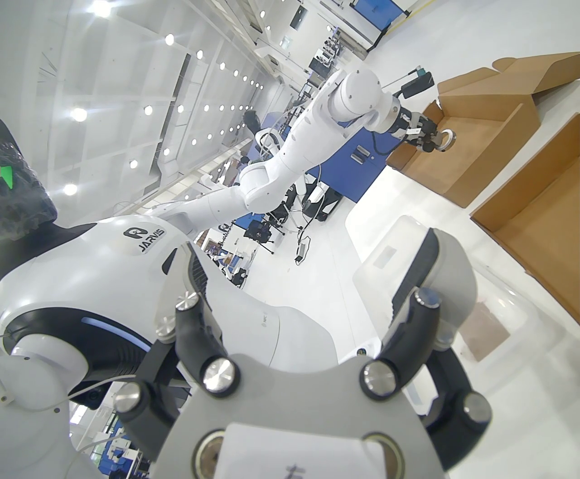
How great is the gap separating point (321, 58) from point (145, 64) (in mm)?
3683

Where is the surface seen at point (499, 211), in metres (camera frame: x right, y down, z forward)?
(0.337, -0.026, 0.357)

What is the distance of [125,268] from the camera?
0.311 meters

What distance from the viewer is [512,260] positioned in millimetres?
339

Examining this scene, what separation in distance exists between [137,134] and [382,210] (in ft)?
14.760

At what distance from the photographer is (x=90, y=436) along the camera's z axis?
9.292 feet

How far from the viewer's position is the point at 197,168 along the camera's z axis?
513.5cm

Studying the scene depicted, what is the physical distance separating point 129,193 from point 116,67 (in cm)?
225.3

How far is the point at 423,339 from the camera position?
0.068m

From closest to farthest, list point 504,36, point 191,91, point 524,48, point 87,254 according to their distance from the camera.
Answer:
point 87,254, point 524,48, point 504,36, point 191,91

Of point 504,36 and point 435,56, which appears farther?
point 435,56

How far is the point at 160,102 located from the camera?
371.7cm

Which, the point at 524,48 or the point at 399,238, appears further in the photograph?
the point at 524,48

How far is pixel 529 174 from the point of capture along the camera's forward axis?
32.4 centimetres

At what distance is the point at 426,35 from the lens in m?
2.895

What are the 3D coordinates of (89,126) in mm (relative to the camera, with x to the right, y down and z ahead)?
(-2868, -1363, 2726)

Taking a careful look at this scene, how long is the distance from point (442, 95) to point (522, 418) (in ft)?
2.385

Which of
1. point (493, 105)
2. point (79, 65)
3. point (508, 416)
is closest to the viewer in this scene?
point (508, 416)

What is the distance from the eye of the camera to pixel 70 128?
2482 millimetres

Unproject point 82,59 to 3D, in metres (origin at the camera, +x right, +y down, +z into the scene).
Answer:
(-2.515, -1.931, 2.203)

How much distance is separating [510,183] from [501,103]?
0.239m

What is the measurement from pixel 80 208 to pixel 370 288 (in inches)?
178.66

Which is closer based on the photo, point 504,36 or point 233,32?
point 504,36
